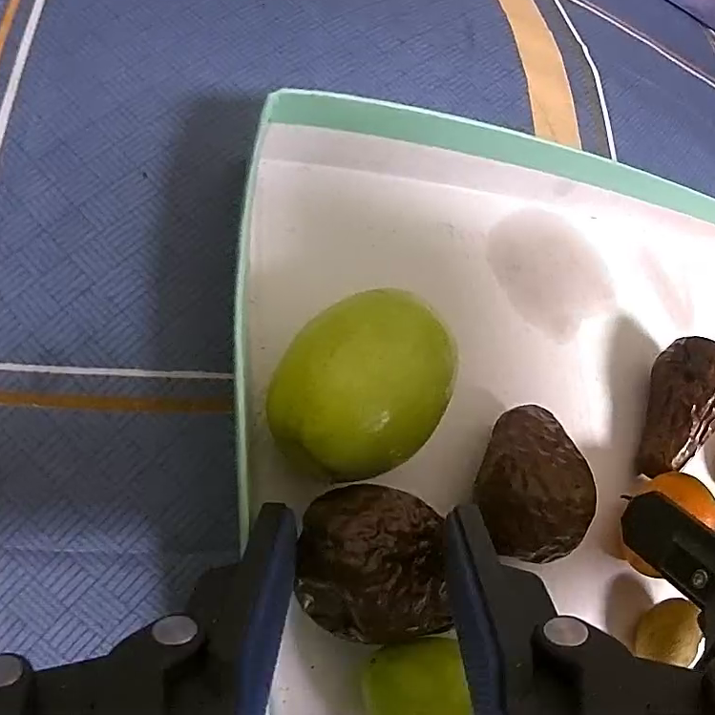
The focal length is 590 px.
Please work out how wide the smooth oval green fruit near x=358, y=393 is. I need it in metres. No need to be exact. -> roughly 0.05 metres
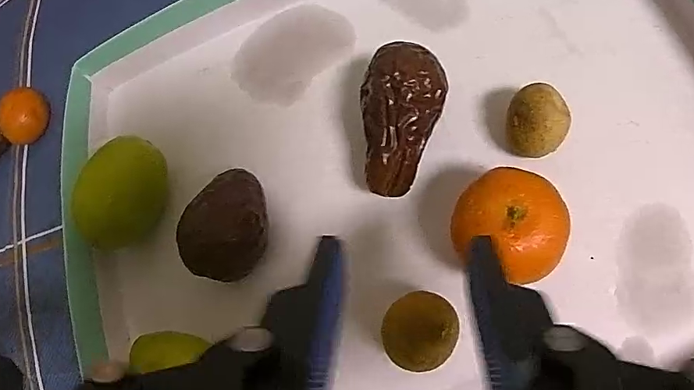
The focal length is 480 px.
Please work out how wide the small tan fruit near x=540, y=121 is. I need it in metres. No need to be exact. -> roughly 0.02 metres
